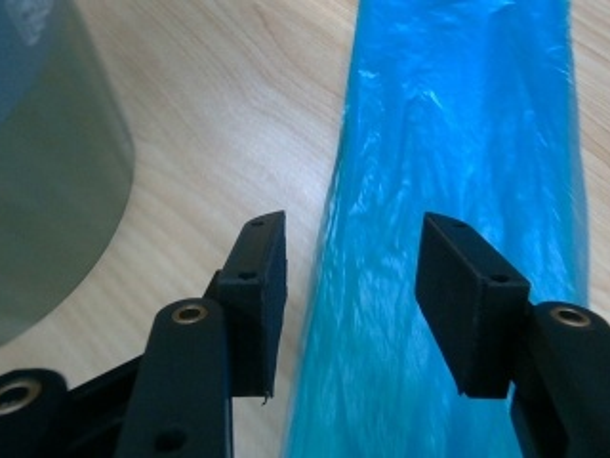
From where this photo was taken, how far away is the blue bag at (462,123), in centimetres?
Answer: 19.5 cm
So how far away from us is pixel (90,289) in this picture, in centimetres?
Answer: 16.5 cm
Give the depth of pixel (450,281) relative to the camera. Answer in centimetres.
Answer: 8.3 cm
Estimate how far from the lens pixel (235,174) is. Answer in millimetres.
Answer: 186 mm
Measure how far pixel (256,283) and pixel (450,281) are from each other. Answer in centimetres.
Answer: 4.0 cm
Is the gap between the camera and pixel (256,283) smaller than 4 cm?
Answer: no
